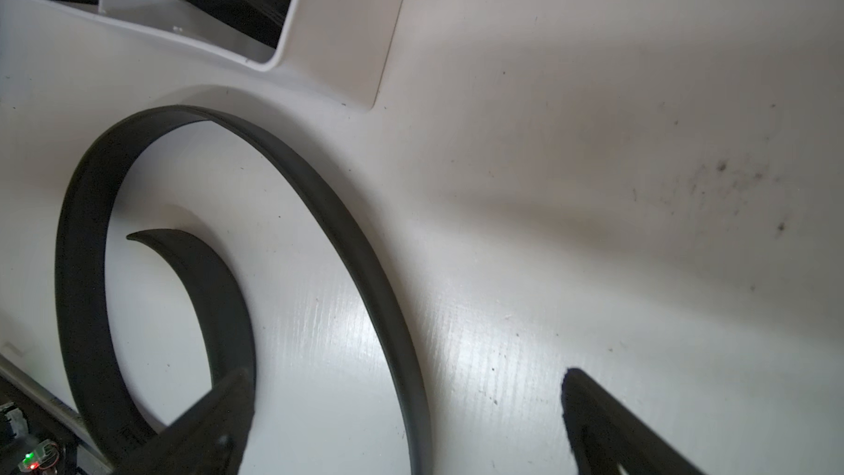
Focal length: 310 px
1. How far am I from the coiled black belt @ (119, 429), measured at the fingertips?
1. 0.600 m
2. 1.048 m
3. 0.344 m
3
